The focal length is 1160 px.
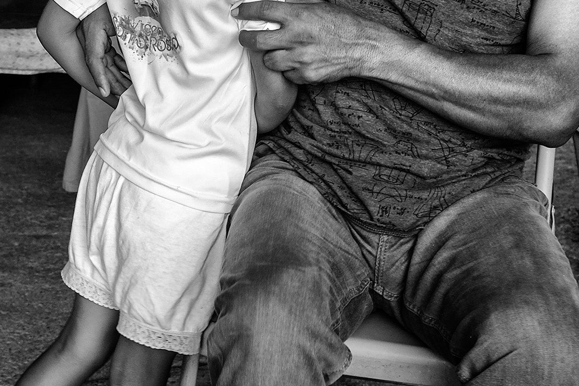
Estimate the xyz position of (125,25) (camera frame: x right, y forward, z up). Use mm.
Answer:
(-249, 1741, 254)

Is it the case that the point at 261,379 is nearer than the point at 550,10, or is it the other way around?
the point at 261,379

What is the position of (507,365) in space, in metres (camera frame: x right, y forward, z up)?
(0.28, 1.54, -0.22)

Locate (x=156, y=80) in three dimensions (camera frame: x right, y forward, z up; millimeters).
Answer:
(-195, 1692, 164)

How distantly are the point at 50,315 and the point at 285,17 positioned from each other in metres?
1.58

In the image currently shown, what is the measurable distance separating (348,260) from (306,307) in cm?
20

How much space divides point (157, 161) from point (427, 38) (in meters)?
0.49

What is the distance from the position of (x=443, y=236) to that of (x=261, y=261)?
1.05ft

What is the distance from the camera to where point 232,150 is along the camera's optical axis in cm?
170

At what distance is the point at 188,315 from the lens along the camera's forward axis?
175 cm

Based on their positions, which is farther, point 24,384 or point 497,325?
point 24,384

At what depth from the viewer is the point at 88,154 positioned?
3.25 m

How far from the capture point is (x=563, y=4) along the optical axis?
178 centimetres

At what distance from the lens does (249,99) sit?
173 centimetres

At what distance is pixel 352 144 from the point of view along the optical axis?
1.85 meters

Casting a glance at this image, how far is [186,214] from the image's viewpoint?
5.53 feet

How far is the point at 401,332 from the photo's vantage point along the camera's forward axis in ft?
5.84

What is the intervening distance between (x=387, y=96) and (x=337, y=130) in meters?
0.09

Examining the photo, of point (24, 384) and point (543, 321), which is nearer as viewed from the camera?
point (543, 321)

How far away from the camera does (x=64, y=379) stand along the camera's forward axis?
1.86m

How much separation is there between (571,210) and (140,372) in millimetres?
2486
